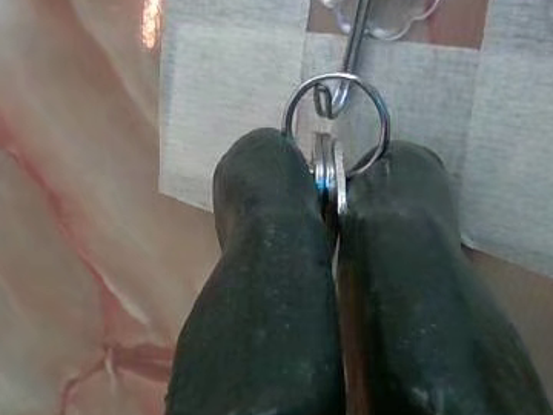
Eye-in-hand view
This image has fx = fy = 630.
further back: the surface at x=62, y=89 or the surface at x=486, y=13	the surface at x=62, y=89
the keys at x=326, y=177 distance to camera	105 mm
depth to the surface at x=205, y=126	133 mm
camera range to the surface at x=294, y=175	94 mm
